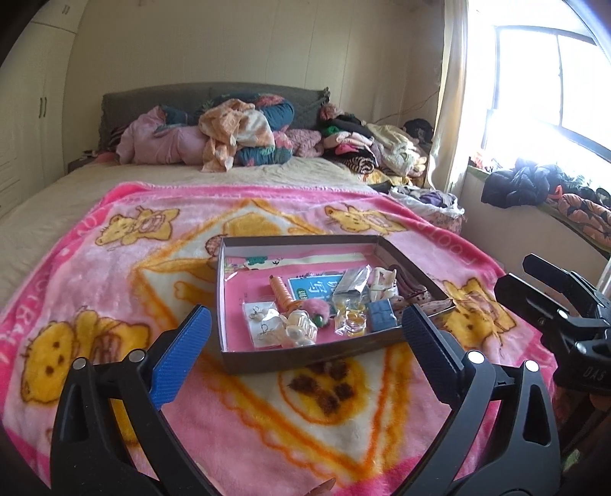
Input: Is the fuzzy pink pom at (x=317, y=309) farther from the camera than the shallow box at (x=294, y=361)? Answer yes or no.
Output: Yes.
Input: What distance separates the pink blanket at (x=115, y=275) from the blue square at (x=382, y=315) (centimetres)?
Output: 40.0
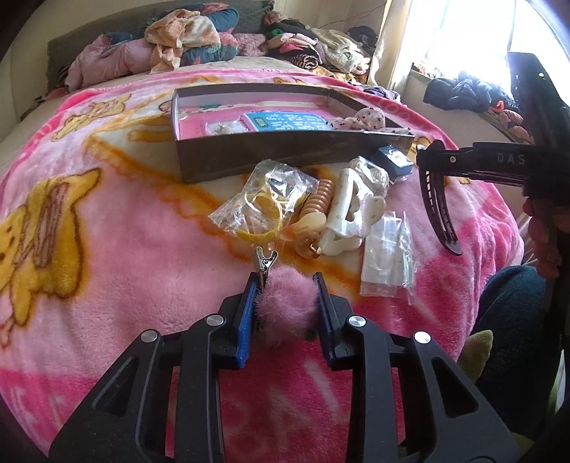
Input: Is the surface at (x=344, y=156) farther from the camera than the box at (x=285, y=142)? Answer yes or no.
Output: Yes.
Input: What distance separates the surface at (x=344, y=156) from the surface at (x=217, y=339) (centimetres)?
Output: 21.5
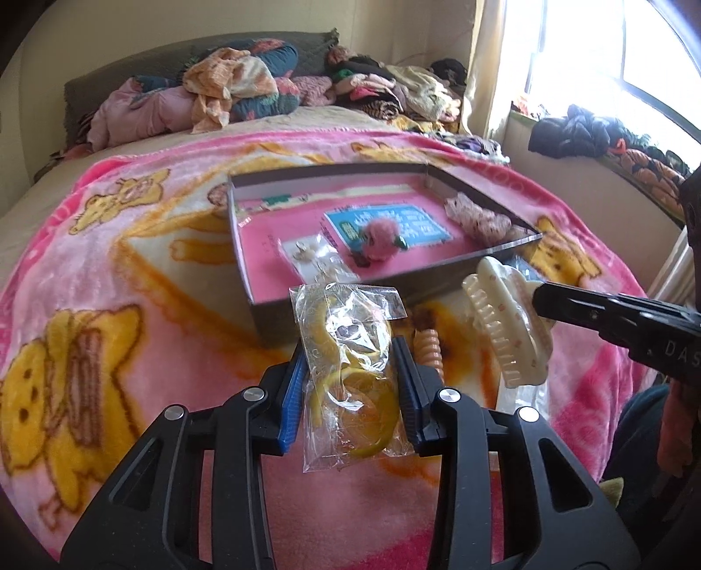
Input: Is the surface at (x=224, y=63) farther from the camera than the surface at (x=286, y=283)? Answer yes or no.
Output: Yes.
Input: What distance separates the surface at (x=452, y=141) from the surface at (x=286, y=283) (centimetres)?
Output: 155.3
